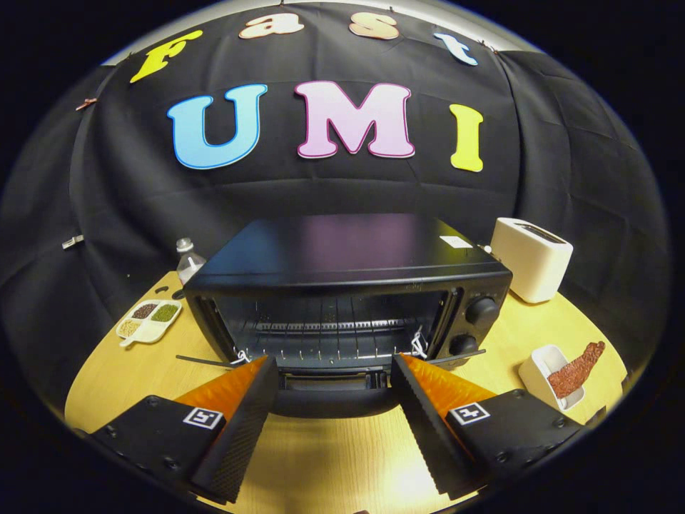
**Check whether the toaster oven at pixel (x=345, y=285) lies at a greater depth than the point at (x=374, y=322).
[a] No [b] Yes**
[a] No

**I need to know which of the point at (x=444, y=160) and the point at (x=250, y=337) is farther from the camera.
[a] the point at (x=444, y=160) [b] the point at (x=250, y=337)**
[a] the point at (x=444, y=160)

**Depth reading at the point at (x=340, y=93)?
[a] 230 centimeters [b] 110 centimeters [c] 483 centimeters [d] 52 centimeters**
[d] 52 centimeters

**distance from camera to the point at (x=320, y=200)?
[a] 129 centimeters [b] 68 centimeters**
[b] 68 centimeters

**What depth would a depth sensor at the camera report for the point at (x=272, y=320)?
[a] 52 centimeters [b] 80 centimeters [c] 33 centimeters [d] 124 centimeters**
[c] 33 centimeters

**is the point at (x=364, y=336) closer than 60 centimeters to the camera
[a] No [b] Yes**
[b] Yes

